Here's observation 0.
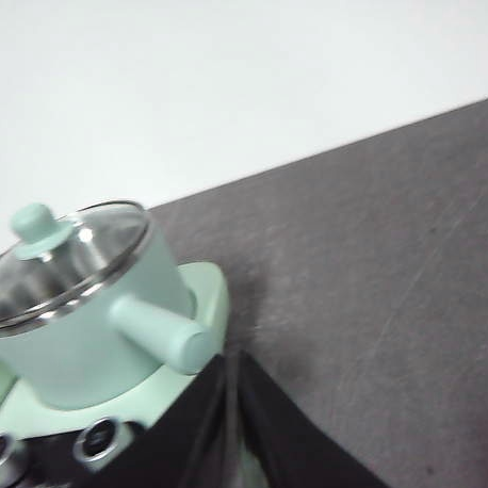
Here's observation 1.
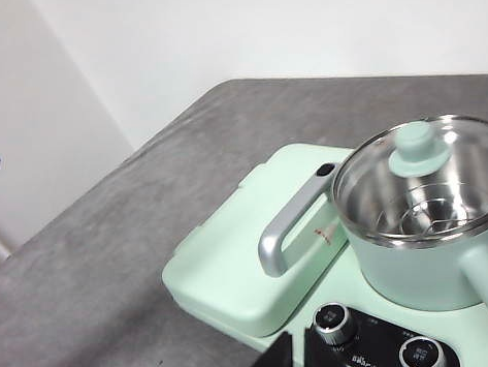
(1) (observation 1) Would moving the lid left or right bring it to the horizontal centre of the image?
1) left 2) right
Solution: 1)
